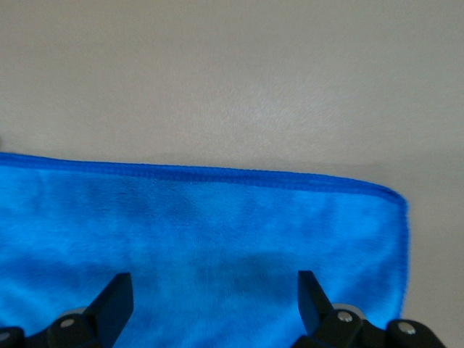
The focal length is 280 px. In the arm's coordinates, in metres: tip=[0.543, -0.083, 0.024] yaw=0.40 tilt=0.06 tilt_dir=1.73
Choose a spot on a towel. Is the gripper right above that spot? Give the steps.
Towel: pixel (213, 243)
Going straight down, the gripper lands at: (216, 262)
Error right in the picture: about -0.002 m
Error up in the picture: about 0.013 m
Picture right, in the arm's axes = (cos(yaw), sin(yaw)) = (cos(0.40), sin(0.40)) = (0.921, 0.389)
Picture up, in the arm's axes = (-sin(yaw), cos(yaw)) = (-0.389, 0.921)
Move = error right * picture right + error up * picture up = -0.002 * (0.921, 0.389) + 0.013 * (-0.389, 0.921) = (-0.007, 0.011) m
Goal = tip + move = (0.543, -0.083) + (-0.007, 0.011) = (0.536, -0.072) m
Length of the move = sqrt((-0.007)^2 + 0.011^2) = 0.013 m
Lined up (within 0.02 m)? 0.013 < 0.02, so yes
